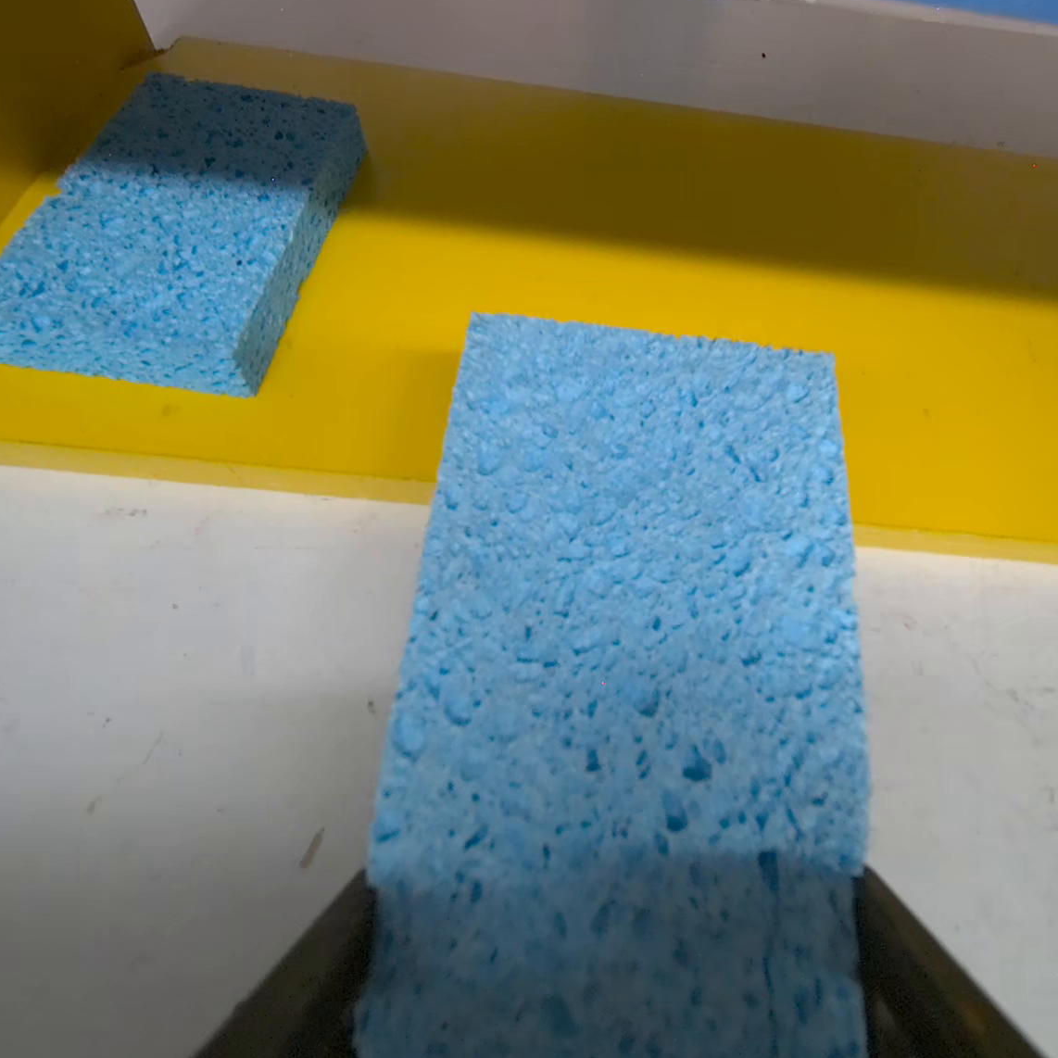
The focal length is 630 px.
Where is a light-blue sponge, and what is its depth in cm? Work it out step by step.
Position in the image: (623, 821)
Edge pixels: (394, 710), (862, 710)
Apparent size = 862 - 394 = 468 px
Real size ≈ 7.2 cm
Distance = focal length · real size / apparent size = 630 · 7.2 / 468 = 9.7 cm
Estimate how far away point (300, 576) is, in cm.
17.5
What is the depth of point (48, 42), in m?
0.21
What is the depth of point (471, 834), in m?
0.09
